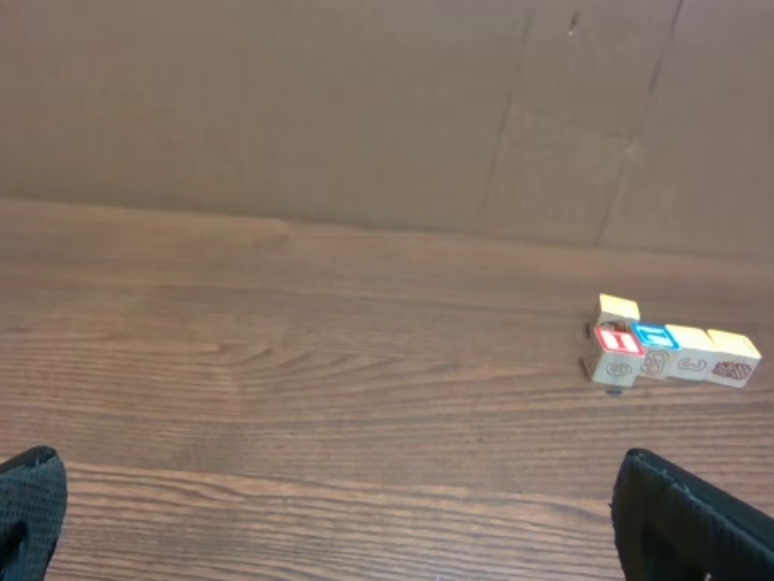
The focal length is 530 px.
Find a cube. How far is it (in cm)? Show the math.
Location: (737, 362)
Edges: (733, 386), (734, 334)
Size in pixels = √((734 − 733)² + (386 − 334)²) = 52 px
Physical size ≈ 4.0 cm
Distance = focal length × physical size ÷ size in pixels = 530 × 4.0 ÷ 52 = 40.8 cm
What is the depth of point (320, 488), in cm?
29.2
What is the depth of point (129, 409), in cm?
33.3
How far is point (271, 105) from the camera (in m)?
0.557
